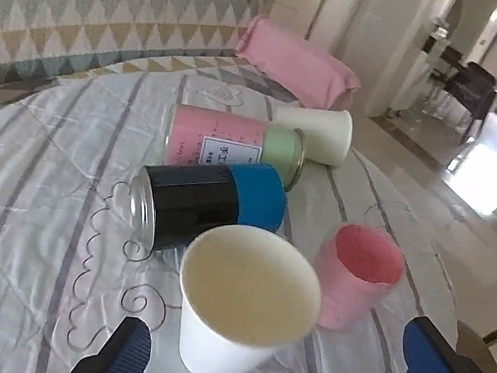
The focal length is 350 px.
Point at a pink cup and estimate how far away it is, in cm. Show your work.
Pixel: (368, 256)
Opposite edges: (321, 245), (376, 303)
Span in pixels = sqrt((376 - 321)^2 + (303 - 245)^2) = 80 px
True span ≈ 5.8 cm
Distance from the camera = focal length * true span / span in pixels = 350 * 5.8 / 80 = 25.4 cm
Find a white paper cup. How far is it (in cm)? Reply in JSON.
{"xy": [248, 287], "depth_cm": 17.2}
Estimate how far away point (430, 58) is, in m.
2.440
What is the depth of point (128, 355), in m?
0.089
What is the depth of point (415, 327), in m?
0.098
